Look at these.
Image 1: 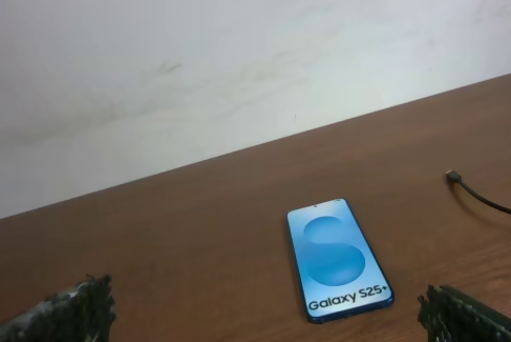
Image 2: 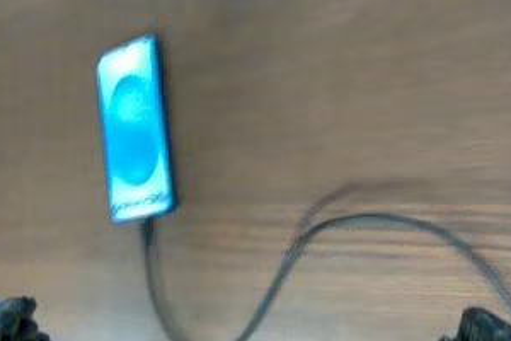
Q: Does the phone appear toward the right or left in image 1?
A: right
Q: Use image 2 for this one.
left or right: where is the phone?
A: left
